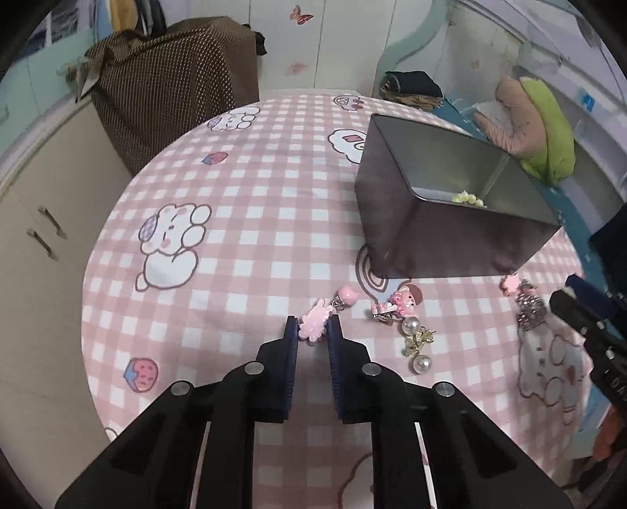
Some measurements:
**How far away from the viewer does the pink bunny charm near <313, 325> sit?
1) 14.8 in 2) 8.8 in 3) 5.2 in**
3) 5.2 in

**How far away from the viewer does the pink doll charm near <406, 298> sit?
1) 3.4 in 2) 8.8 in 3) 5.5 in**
3) 5.5 in

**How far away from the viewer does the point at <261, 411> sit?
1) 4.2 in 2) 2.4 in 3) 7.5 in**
2) 2.4 in

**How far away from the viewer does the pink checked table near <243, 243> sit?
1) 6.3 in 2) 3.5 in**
1) 6.3 in

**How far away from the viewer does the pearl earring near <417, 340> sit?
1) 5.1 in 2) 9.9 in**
1) 5.1 in

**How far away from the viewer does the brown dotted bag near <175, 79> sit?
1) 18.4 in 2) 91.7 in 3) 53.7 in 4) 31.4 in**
1) 18.4 in

